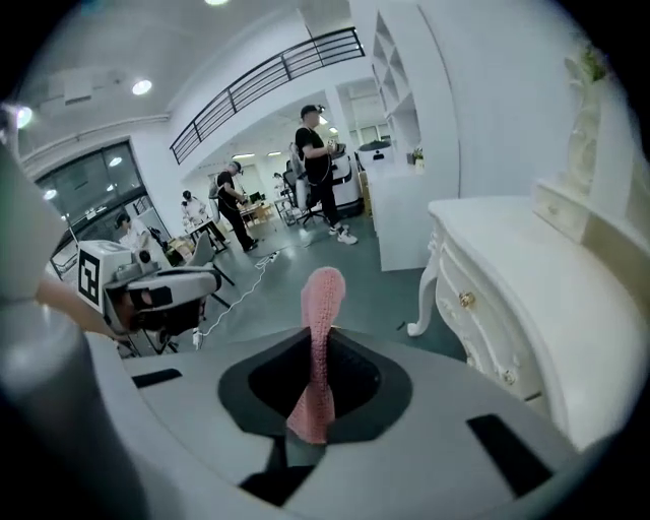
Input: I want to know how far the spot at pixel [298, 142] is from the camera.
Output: The camera is 136.3 centimeters from the spot at pixel [298, 142].
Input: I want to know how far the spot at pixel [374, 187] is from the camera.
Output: The camera is 90.8 centimeters from the spot at pixel [374, 187].
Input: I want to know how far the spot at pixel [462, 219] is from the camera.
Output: The camera is 26.4 centimeters from the spot at pixel [462, 219].
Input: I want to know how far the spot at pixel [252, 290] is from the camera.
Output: The camera is 156.8 centimeters from the spot at pixel [252, 290].
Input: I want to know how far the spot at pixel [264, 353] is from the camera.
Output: The camera is 6.4 centimeters from the spot at pixel [264, 353].
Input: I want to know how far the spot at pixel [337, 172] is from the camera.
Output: The camera is 218.2 centimeters from the spot at pixel [337, 172].
